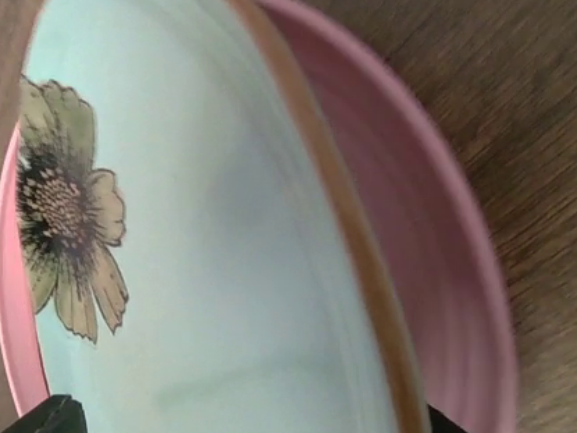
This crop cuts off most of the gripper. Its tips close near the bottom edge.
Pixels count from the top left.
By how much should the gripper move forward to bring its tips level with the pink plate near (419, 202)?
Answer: 5.5 cm
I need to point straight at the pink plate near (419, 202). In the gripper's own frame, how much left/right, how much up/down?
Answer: Right by 4.7 cm; up by 2.0 cm
